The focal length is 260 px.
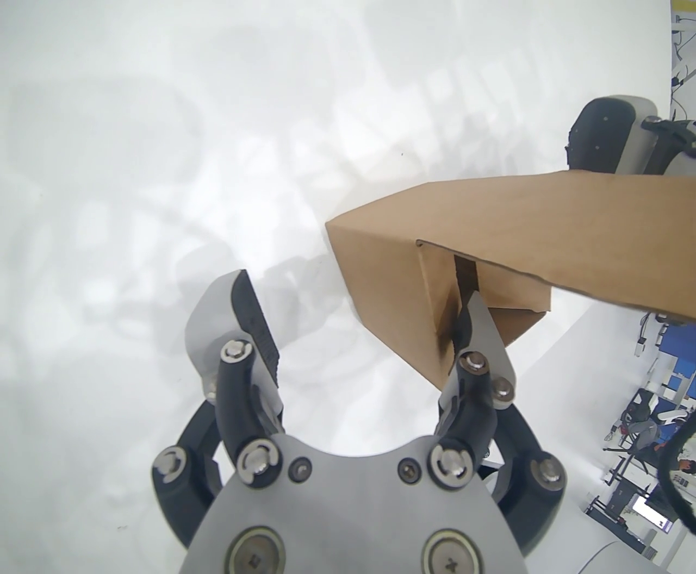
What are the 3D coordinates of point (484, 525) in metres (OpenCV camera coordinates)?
(0.028, 0.051, 0.052)

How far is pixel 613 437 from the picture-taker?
4.369 m

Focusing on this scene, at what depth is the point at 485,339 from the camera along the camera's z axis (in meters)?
0.095

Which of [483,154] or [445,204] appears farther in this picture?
[483,154]

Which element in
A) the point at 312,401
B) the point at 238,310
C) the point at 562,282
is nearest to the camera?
the point at 562,282

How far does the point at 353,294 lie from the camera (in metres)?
0.162

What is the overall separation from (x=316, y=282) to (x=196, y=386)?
3.56 inches

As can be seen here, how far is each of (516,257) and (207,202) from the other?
0.420 feet

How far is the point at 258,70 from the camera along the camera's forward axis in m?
0.114

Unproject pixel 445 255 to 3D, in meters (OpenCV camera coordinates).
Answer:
(0.035, -0.012, 0.098)

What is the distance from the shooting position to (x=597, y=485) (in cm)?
426.9

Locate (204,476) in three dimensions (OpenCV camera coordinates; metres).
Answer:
(-0.043, 0.054, 0.071)

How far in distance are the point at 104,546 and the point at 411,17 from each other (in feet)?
1.211

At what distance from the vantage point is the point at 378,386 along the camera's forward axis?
21.2 centimetres

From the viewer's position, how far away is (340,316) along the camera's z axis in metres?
0.174

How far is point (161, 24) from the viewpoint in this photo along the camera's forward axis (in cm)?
9.4

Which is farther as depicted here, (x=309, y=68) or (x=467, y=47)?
(x=467, y=47)

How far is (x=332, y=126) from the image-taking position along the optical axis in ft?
0.449

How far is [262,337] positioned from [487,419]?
0.078 meters

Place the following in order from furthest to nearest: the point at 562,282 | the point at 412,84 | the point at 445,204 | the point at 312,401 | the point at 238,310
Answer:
1. the point at 312,401
2. the point at 412,84
3. the point at 445,204
4. the point at 238,310
5. the point at 562,282

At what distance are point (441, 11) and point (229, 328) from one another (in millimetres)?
212

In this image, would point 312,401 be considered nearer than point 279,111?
No

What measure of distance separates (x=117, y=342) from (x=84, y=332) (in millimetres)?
13
